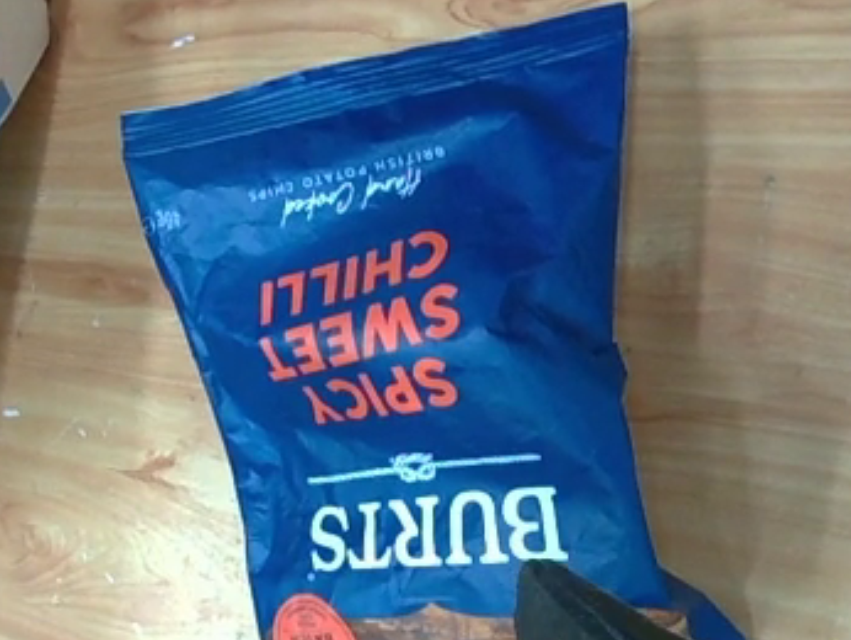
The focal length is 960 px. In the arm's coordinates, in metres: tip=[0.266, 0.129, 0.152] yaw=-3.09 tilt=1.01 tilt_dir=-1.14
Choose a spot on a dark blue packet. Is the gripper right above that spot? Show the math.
Dark blue packet: pixel (382, 232)
Spot straight below the gripper: (471, 551)
Offset right in the picture: about -0.019 m
Offset up in the picture: about 0.079 m
Picture right, in the arm's axes = (cos(yaw), sin(yaw)) = (cos(-3.09), sin(-3.09)) = (-0.999, -0.052)
Picture up, in the arm's axes = (-sin(yaw), cos(yaw)) = (0.052, -0.999)
Move = offset right * picture right + offset up * picture up = -0.019 * (-0.999, -0.052) + 0.079 * (0.052, -0.999) = (0.023, -0.078) m
Target = tip + move = (0.266, 0.129) + (0.023, -0.078) = (0.289, 0.051) m
Distance to move = sqrt(0.023^2 + (-0.078)^2) = 0.081 m
Lined up (within 0.02 m)? 0.081 >= 0.02, so no
